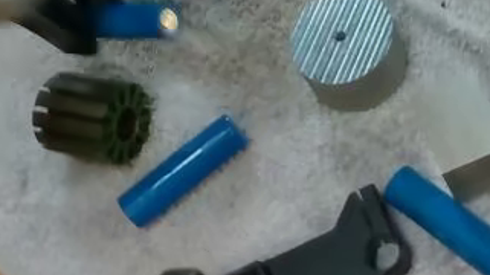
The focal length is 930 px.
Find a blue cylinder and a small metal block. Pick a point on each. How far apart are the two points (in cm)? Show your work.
Blue cylinder: at (220, 141), depth ≈ 43.2 cm
Small metal block: at (345, 45), depth ≈ 41.7 cm
Gap across the image ≈ 7.3 cm
Depth gap = 43.2 − 41.7 = 1.5 cm
Straight-line distance = √(gap across the image² + depth gap²) = √(7.3² + 1.5²) = 7.5 cm
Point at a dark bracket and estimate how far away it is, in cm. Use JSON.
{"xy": [336, 271], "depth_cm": 38.6}
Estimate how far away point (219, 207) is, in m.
0.43
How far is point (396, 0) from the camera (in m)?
0.45
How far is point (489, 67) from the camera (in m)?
0.42
